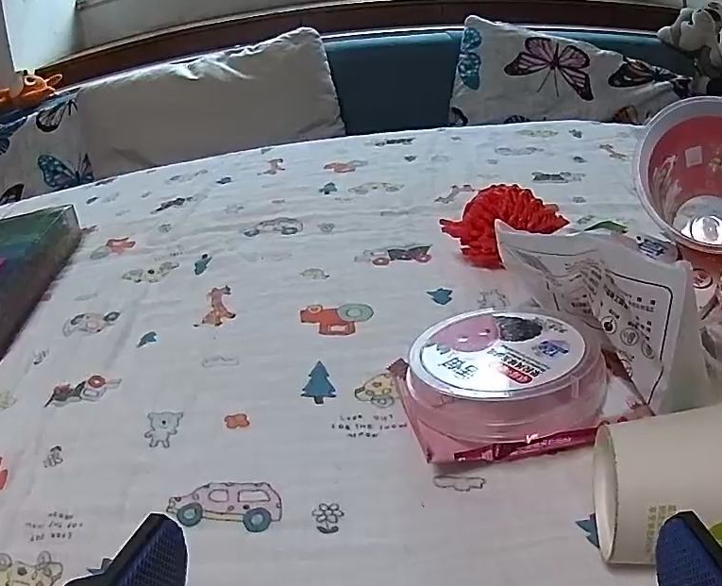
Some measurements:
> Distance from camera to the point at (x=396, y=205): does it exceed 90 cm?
no
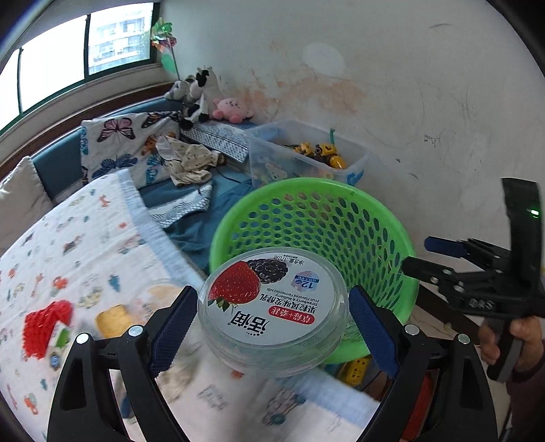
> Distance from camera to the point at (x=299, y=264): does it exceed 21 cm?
no
